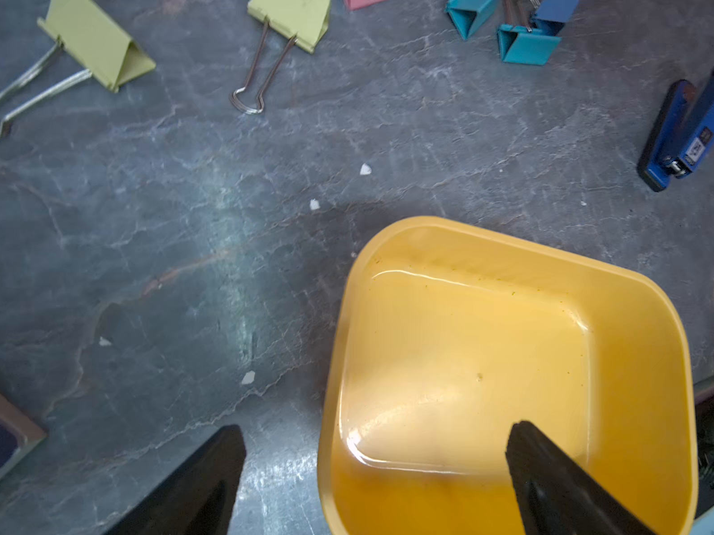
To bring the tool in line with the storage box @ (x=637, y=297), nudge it right.
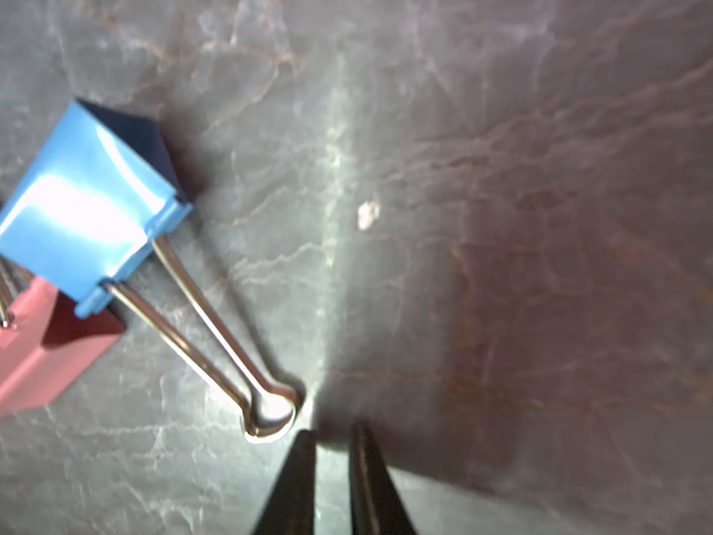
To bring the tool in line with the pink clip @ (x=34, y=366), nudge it left.
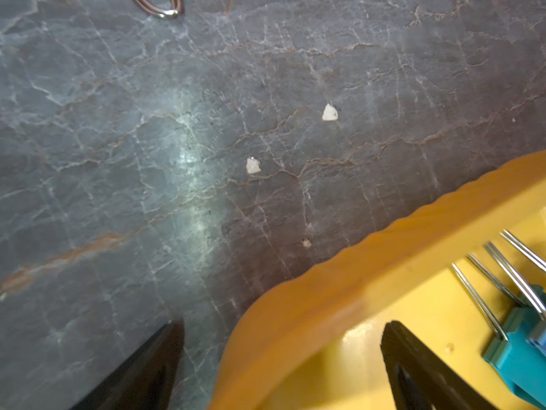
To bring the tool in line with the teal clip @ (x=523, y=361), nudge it right.
